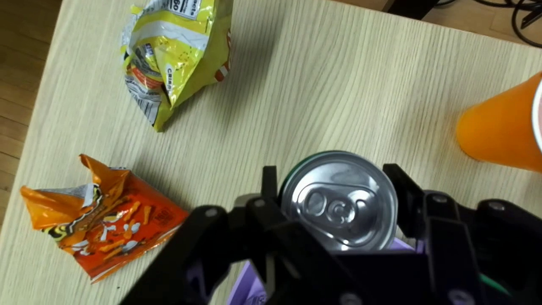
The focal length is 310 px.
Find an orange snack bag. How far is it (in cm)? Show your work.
Location: (123, 224)
Opposite edges: (62, 249), (131, 173)
Span in the image = sqrt((131 - 62)^2 + (249 - 173)^2) = 103 px
Actual span: about 8.6 cm
Distance = focal length * actual span / span in the image = 310 * 8.6 / 103 = 25.9 cm
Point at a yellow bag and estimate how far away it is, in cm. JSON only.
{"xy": [181, 54], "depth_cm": 25.0}
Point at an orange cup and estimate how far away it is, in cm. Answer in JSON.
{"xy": [500, 127], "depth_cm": 23.4}
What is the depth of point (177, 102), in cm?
25.6
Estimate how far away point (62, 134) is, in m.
0.324
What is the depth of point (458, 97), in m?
0.309
